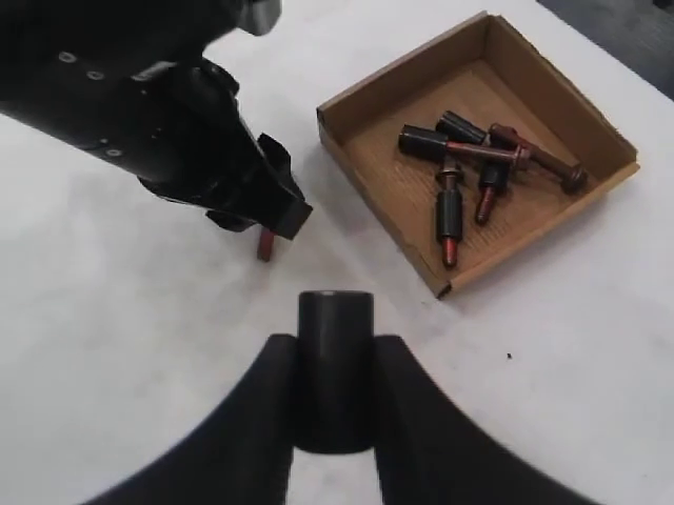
Q1. What distance separates point (x=230, y=452) from the camera?
1: 14.1 centimetres
2: 7.1 centimetres
3: 28.0 centimetres
4: 3.6 centimetres
A1. 2

Q2. Camera-to-point (x=70, y=308) range?
1: 34.9 centimetres
2: 21.4 centimetres
A2. 1

Q3. how far is point (x=415, y=336) from point (x=651, y=147) in real life
1: 22.7 centimetres
2: 5.3 centimetres
3: 47.1 centimetres
4: 10.9 centimetres
A3. 1

Q4. What's the distance to point (x=374, y=47) from the camera position?
1: 25.0 centimetres
2: 42.3 centimetres
3: 71.7 centimetres
4: 121.4 centimetres
A4. 2

Q5. Tell which is farther away: point (x=658, y=349) or point (x=651, y=147).
1: point (x=658, y=349)
2: point (x=651, y=147)
A5. 2

Q6. If I drew a straight line from point (x=70, y=308) to point (x=230, y=452), how long would it be?
1: 32.5 centimetres
2: 15.3 centimetres
A6. 1

Q7. How much distance separates the camera from point (x=98, y=339)?
1: 20.2 centimetres
2: 34.2 centimetres
3: 11.9 centimetres
A7. 2

Q8. Less than 20 centimetres from the camera: is that where point (x=415, y=336) is?
1: No
2: Yes
A8. 1

